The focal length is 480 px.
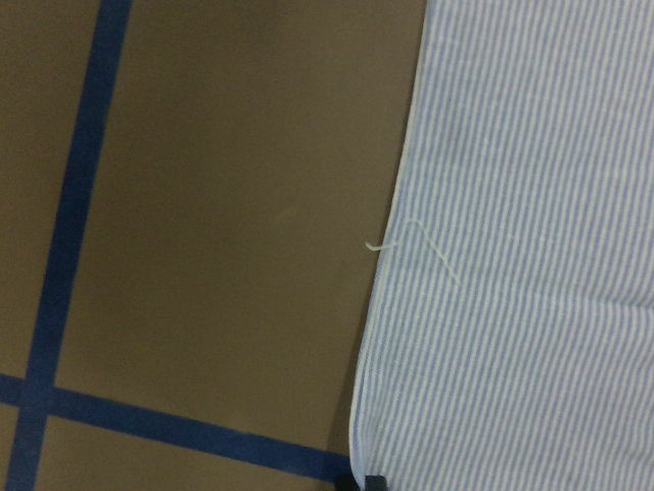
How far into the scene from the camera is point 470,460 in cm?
15.7

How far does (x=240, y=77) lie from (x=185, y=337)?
85 mm

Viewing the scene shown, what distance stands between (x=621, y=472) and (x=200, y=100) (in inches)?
7.18

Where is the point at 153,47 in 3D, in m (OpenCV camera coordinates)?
(-0.055, -0.063, 0.149)

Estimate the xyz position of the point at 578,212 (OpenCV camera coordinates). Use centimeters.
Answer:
(8.1, -1.2, 15.2)

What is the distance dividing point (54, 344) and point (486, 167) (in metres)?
0.15

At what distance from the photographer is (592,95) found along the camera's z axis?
5.92 inches

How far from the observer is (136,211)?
153 mm

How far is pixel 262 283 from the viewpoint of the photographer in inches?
6.00

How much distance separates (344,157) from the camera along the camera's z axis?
5.87 inches

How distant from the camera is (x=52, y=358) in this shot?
6.24 inches

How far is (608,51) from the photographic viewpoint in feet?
0.49

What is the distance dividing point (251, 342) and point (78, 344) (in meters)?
0.06

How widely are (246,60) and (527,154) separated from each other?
9.4 centimetres

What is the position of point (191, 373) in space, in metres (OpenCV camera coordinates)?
(-0.045, 0.042, 0.158)

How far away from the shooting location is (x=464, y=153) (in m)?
0.15

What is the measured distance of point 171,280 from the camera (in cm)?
15.5

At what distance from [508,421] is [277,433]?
76 mm
